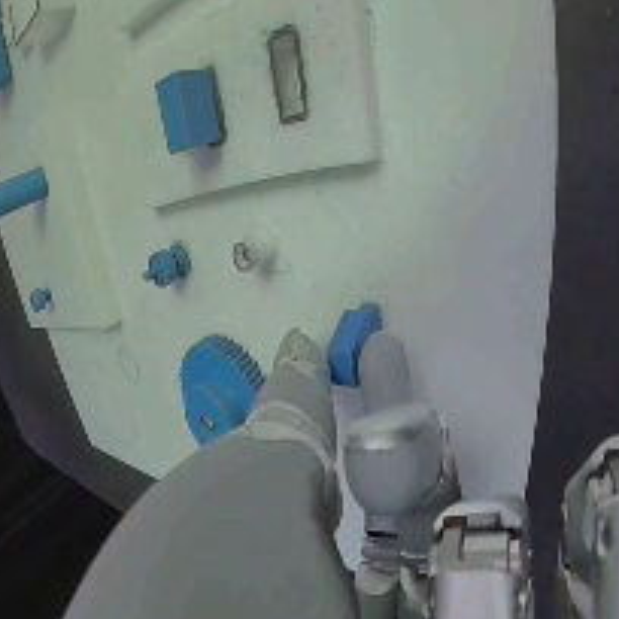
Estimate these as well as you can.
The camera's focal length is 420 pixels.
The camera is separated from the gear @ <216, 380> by 19.3 centimeters.
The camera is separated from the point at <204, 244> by 18.9 centimeters.
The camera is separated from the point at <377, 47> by 12.2 centimeters.
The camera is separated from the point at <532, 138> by 10.6 centimeters.
